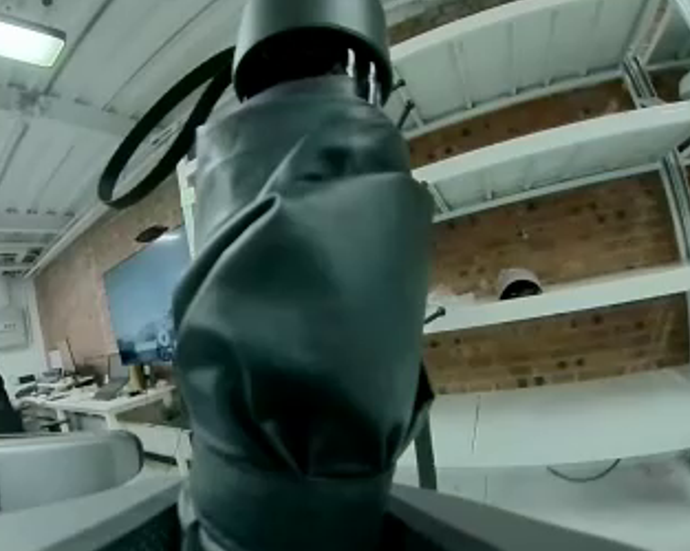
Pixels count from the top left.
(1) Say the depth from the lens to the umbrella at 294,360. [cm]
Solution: 6.1 cm
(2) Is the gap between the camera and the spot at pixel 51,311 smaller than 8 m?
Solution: Yep
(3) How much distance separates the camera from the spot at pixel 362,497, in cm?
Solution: 6.5 cm
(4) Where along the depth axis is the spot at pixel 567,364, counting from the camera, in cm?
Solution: 133.1 cm
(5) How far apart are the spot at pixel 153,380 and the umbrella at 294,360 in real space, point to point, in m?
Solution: 2.851 m
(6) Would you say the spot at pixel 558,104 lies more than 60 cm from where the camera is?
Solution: Yep
